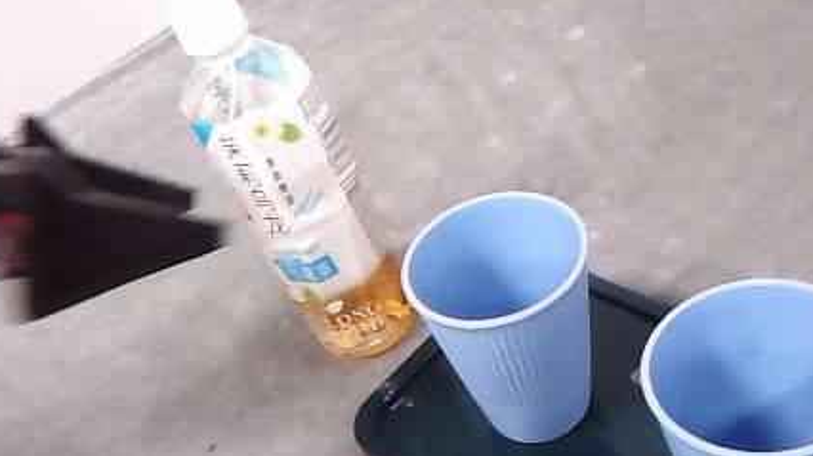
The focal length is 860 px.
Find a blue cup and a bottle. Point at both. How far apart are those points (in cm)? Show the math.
Blue cup: pixel (495, 269), depth ~ 42.4 cm
Bottle: pixel (260, 117), depth ~ 38.5 cm
Offset across the image ~ 12.3 cm
Depth offset = 42.4 - 38.5 = 3.9 cm
Straight-line distance = sqrt(offset across the image**2 + depth offset**2) = sqrt(12.3**2 + 3.9**2) = 12.9 cm
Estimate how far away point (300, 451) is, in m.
0.48
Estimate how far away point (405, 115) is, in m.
0.68
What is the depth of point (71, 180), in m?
0.36
